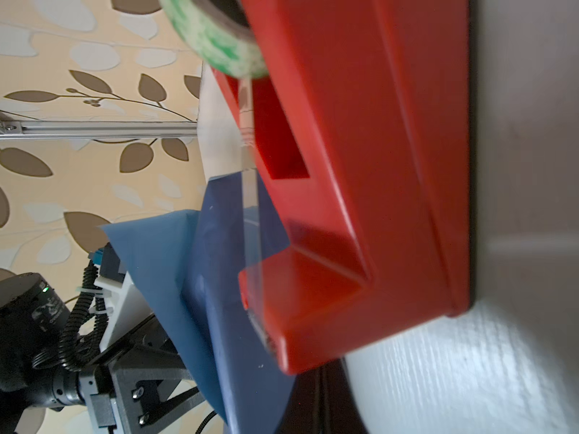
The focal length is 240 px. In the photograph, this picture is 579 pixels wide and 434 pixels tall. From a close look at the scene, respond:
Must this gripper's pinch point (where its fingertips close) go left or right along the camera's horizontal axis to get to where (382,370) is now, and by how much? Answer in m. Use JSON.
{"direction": "right", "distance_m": 0.039}

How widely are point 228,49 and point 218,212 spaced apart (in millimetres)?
89

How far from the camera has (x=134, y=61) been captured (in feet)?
1.641

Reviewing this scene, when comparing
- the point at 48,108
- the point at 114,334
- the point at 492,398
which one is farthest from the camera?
the point at 48,108

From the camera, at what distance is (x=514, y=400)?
71mm

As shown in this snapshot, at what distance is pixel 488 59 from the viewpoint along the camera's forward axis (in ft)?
0.205

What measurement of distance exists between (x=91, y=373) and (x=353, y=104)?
0.918 ft

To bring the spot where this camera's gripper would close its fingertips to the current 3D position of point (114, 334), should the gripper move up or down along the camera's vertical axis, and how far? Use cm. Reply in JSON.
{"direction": "down", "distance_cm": 4.6}

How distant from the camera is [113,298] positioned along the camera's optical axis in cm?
24.0

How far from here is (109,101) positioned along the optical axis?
2.030 feet

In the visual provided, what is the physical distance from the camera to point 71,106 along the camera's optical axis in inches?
24.48

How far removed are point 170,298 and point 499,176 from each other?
0.175 m

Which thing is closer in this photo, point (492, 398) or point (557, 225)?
point (557, 225)

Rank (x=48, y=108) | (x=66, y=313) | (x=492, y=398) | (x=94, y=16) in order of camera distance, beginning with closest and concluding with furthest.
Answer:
(x=492, y=398)
(x=66, y=313)
(x=94, y=16)
(x=48, y=108)

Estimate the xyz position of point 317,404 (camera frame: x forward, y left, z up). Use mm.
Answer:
(63, -8, -45)

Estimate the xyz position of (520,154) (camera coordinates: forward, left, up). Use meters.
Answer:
(0.059, -0.063, 0.016)

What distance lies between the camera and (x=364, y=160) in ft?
0.177

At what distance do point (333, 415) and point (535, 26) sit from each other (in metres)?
0.103

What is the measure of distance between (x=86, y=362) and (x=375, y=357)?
242mm

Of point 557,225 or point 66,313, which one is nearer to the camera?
point 557,225

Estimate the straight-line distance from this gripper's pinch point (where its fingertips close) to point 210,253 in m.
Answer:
0.078

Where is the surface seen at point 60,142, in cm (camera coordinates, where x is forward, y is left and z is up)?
(70.2, 58.8, 18.2)

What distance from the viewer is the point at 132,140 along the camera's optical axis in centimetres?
76.0

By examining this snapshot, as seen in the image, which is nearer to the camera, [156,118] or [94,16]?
[94,16]

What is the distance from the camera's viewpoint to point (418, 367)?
0.103 m

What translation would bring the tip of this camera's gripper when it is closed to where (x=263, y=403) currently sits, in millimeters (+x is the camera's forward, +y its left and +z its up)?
(49, 25, -51)

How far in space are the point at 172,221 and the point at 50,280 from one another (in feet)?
2.347
